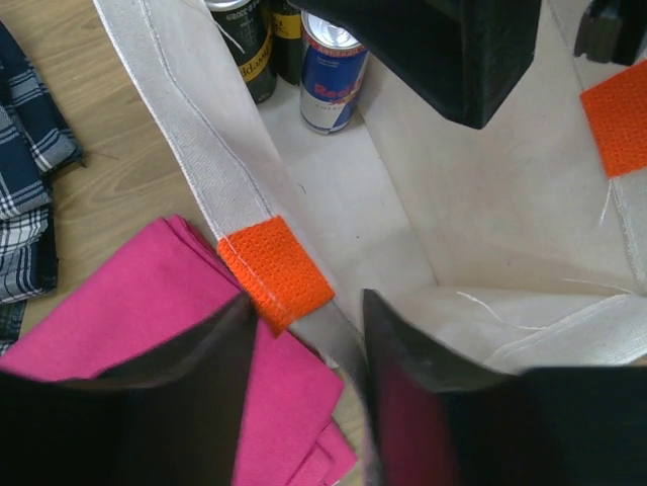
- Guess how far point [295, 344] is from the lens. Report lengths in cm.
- roughly 33.9 centimeters
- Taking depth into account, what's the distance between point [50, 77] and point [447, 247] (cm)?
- roughly 40.8 centimeters
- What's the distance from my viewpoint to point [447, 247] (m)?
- roughly 0.312 meters
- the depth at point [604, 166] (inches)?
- roughly 6.3 inches
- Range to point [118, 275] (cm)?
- roughly 32.7 centimeters
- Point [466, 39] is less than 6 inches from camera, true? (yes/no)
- yes
